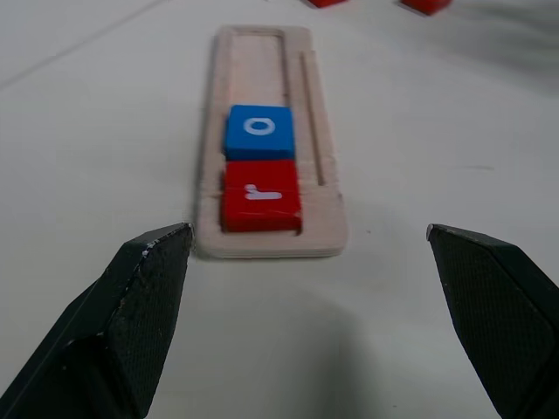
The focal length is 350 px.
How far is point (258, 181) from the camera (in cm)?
14.2
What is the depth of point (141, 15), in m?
0.234
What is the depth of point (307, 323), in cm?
11.9
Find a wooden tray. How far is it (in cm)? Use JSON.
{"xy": [266, 65], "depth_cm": 20.8}
